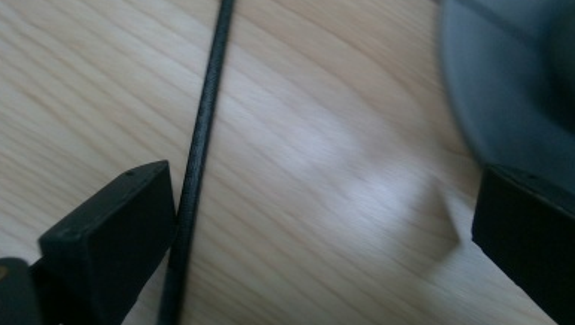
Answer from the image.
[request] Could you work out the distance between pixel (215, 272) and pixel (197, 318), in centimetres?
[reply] Estimated: 1.3 centimetres.
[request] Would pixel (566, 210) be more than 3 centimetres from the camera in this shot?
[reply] yes
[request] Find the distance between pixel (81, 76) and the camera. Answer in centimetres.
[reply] About 10.7 centimetres.
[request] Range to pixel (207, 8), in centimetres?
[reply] Around 11.4 centimetres.
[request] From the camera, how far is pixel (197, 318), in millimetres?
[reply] Around 93 millimetres.
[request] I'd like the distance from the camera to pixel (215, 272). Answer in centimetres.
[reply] Around 9.6 centimetres.
